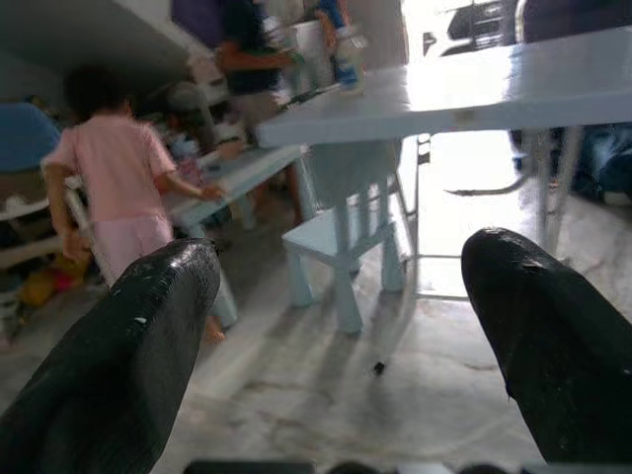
> Quick sanity check: the spot at (191, 256) more than 15 cm out from the camera?
no
> Which one is deeper in the image, the spot at (332, 158) or the spot at (390, 240)?
spot at (390, 240)
> How far back from the lens is the spot at (256, 413)? [cm] Leave out the unit.
109.1
> camera to the spot at (106, 145) distance pls
[cm] Leave out the unit.
110.0
> Estimate the distance between the camera and the spot at (376, 359). [cm] Leave out the unit.
117.0
> Give me the range from the camera to the spot at (326, 406). [cm] Leave out the unit.
106.2
